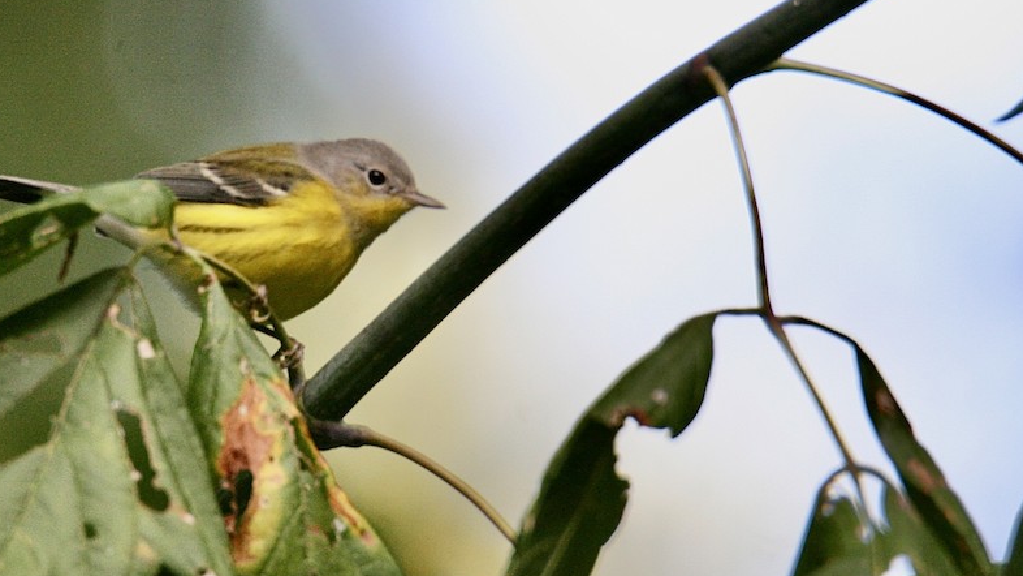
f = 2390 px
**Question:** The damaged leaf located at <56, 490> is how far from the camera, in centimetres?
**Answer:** approx. 57.3 cm

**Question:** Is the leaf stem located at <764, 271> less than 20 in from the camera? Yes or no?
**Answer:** no

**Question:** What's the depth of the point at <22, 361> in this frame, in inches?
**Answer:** approx. 23.0 in

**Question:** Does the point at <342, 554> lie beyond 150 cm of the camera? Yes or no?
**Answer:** no

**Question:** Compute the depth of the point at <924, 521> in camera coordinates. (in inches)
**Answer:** approx. 23.1 in

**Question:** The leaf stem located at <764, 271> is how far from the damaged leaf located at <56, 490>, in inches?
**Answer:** approx. 7.3 in

